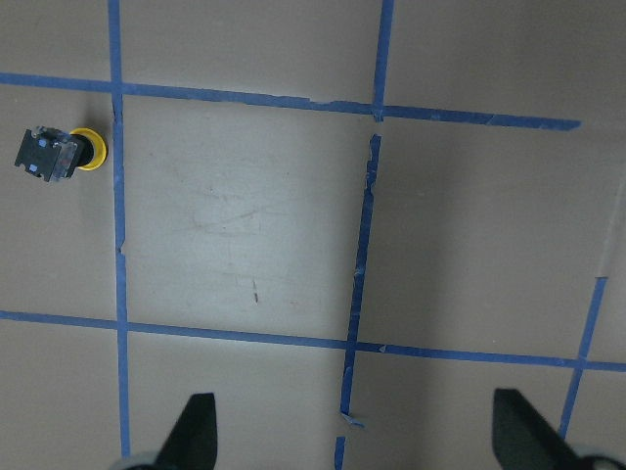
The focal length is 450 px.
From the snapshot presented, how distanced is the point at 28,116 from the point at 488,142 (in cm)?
42.9

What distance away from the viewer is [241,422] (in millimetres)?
503

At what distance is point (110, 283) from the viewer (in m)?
0.464

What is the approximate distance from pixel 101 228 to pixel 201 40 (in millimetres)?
205

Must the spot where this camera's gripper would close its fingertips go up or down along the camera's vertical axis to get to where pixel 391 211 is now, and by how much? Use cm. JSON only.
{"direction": "up", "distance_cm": 8.1}

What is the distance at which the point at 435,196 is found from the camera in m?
0.434

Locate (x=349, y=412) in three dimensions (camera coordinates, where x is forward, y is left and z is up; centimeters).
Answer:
(49.7, -3.7, -19.2)

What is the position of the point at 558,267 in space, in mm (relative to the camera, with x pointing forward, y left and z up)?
(449, -241, -31)

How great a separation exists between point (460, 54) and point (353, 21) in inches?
3.88

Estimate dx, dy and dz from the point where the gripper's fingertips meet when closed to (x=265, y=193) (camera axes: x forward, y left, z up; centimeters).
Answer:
(27.6, 6.1, 9.9)

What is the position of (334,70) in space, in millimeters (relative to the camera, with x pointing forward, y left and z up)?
(406, -16, 149)

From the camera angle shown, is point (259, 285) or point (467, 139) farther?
point (259, 285)

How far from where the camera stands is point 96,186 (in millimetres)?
439

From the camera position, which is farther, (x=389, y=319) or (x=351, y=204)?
(x=389, y=319)

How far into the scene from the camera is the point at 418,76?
0.406 meters

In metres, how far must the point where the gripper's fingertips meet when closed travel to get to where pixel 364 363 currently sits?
0.332

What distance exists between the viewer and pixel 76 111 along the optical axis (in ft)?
1.382

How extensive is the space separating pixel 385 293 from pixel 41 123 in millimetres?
369

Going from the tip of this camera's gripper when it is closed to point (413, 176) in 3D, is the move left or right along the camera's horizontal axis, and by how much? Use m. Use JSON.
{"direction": "right", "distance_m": 0.080}

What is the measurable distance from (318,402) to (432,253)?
20.5cm

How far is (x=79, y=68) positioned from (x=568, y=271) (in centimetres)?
50.3

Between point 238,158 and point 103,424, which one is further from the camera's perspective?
point 103,424

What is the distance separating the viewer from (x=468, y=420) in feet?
1.627

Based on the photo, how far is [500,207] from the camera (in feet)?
1.426

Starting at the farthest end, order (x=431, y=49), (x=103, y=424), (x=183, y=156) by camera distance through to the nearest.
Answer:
(x=103, y=424) → (x=183, y=156) → (x=431, y=49)

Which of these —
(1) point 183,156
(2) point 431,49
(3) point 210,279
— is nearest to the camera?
(2) point 431,49

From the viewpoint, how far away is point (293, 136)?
1.385ft
